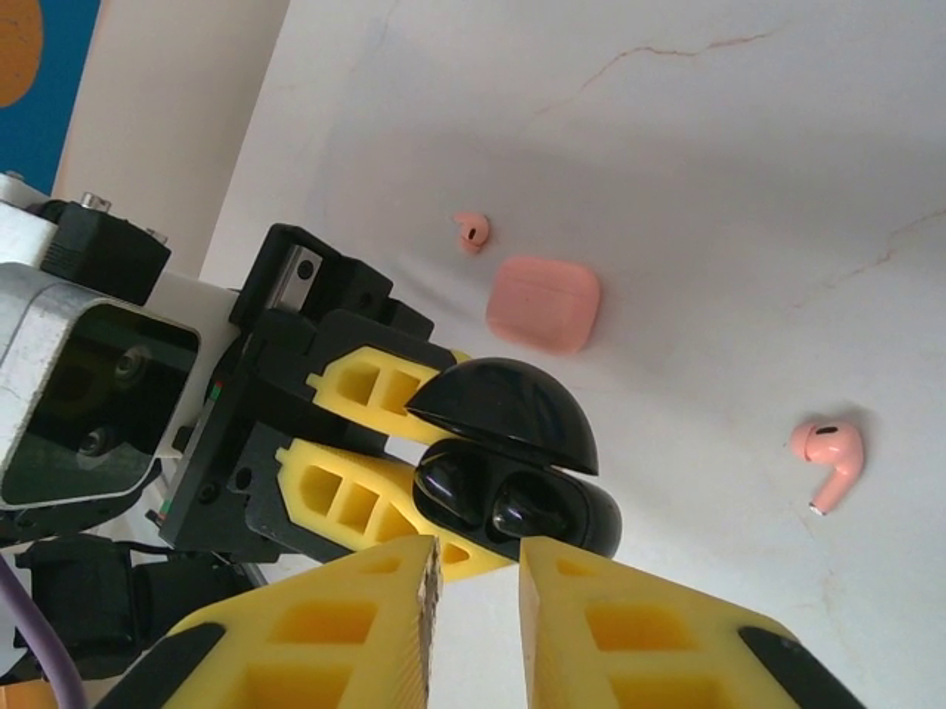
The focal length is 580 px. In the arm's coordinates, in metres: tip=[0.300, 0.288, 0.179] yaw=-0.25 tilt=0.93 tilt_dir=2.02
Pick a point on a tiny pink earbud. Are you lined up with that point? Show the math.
Tiny pink earbud: at (475, 225)
Where the gripper would land if it went straight down: (596, 542)
Gap right in the picture ≈ -0.133 m
Gap up in the picture ≈ 0.149 m
Picture right, in the arm's axes = (cos(yaw), sin(yaw)) = (cos(-0.25), sin(-0.25)) = (0.969, -0.247)
Picture up, in the arm's axes = (-sin(yaw), cos(yaw)) = (0.247, 0.969)
Move = gap right × picture right + gap up × picture up = -0.133 × (0.969, -0.247) + 0.149 × (0.247, 0.969) = (-0.092, 0.177) m
Goal = tip + move = (0.300, 0.288) + (-0.092, 0.177) = (0.208, 0.465) m
Distance to move = √((-0.092)² + 0.177²) = 0.199 m
Lined up (within 0.02 m)? 0.199 ≥ 0.02, so no
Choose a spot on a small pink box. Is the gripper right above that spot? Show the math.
Small pink box: at (543, 299)
Where the gripper would land if it went straight down: (596, 542)
Gap right in the picture ≈ -0.084 m
Gap up in the picture ≈ 0.094 m
Picture right, in the arm's axes = (cos(yaw), sin(yaw)) = (cos(-0.25), sin(-0.25)) = (0.969, -0.247)
Picture up, in the arm's axes = (-sin(yaw), cos(yaw)) = (0.247, 0.969)
Move = gap right × picture right + gap up × picture up = -0.084 × (0.969, -0.247) + 0.094 × (0.247, 0.969) = (-0.058, 0.112) m
Goal = tip + move = (0.300, 0.288) + (-0.058, 0.112) = (0.242, 0.400) m
Distance to move = √((-0.058)² + 0.112²) = 0.126 m
Lined up (within 0.02 m)? 0.126 ≥ 0.02, so no
